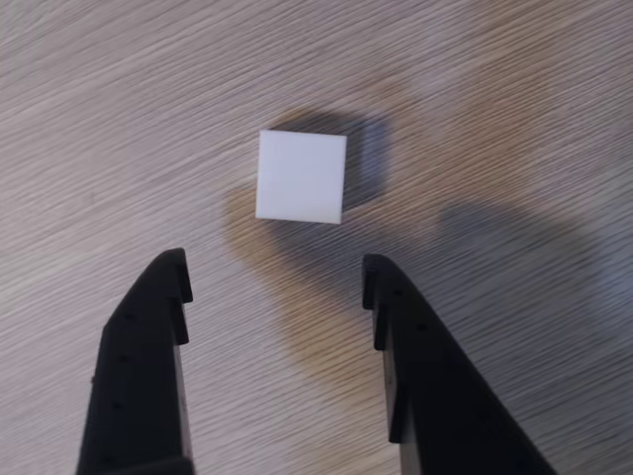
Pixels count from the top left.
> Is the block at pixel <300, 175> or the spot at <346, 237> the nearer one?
block at pixel <300, 175>
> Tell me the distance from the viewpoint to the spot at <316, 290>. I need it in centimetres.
15.1
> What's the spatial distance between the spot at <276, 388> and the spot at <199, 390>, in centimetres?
3.5
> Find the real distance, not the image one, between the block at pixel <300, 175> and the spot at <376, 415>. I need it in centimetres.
11.1
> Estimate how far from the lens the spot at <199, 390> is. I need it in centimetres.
15.5
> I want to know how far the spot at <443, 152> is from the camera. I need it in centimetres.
14.5
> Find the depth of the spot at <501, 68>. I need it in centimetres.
14.1
